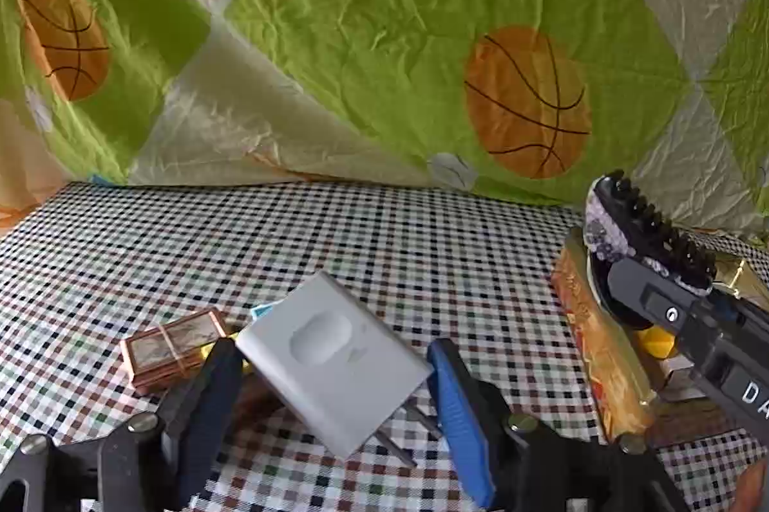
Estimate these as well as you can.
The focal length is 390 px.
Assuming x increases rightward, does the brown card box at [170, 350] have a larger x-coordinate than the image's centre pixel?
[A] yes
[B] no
B
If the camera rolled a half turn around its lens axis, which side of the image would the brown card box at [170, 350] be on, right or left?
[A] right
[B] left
A
